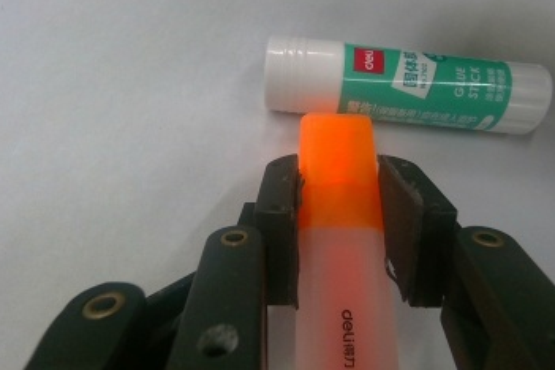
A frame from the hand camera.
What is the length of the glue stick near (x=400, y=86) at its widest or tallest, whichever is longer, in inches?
4 inches.

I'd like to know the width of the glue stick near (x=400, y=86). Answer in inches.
1 inch.

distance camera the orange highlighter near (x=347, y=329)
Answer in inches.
3 inches.

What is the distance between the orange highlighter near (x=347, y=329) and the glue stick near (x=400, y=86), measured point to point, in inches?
3 inches.

